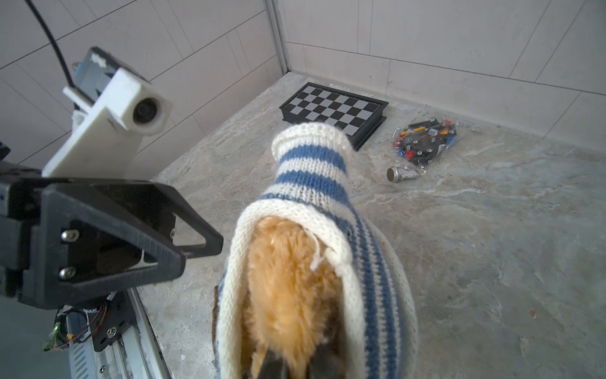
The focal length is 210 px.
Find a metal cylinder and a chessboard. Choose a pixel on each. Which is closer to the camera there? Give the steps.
Metal cylinder: pixel (398, 174), depth ≈ 39.7 cm
Chessboard: pixel (318, 103), depth ≈ 55.1 cm
Depths: 39.7 < 55.1
Answer: metal cylinder
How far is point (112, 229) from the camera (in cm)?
12.1
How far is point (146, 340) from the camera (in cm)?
36.4
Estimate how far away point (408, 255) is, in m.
0.339
